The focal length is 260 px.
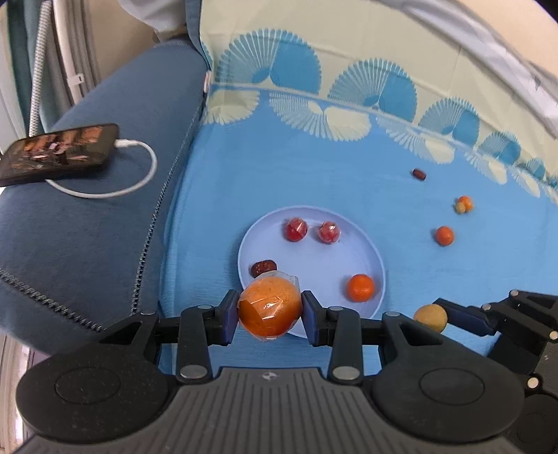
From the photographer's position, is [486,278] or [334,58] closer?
[486,278]

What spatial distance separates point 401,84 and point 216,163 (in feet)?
1.832

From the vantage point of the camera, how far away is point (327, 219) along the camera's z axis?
0.390m

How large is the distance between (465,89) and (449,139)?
0.617 feet

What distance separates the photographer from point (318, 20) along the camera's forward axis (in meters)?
0.465

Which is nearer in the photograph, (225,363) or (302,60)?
(225,363)

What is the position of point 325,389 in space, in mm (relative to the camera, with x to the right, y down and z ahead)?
(13, 37, 53)

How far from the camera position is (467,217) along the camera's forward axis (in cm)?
46.9

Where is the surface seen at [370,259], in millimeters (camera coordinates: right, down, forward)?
(144, 38, 358)

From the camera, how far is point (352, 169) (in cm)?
50.3

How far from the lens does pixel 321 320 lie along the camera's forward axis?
0.339ft

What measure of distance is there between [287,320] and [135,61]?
565 millimetres

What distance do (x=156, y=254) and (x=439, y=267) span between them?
1.453ft

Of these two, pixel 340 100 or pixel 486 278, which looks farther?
pixel 340 100

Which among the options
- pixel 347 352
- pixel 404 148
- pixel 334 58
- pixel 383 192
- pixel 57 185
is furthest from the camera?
pixel 404 148

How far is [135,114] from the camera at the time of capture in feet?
0.967

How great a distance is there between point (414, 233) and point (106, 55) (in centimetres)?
109.4

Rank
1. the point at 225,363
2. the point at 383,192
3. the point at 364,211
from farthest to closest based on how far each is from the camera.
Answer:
the point at 383,192
the point at 364,211
the point at 225,363

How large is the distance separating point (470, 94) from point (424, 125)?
217mm

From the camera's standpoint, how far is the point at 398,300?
33.4 cm

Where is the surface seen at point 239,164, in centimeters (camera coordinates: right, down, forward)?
(-5.9, -12.7, 46.6)

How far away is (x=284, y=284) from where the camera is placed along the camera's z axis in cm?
13.9

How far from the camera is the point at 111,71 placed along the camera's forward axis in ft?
2.245
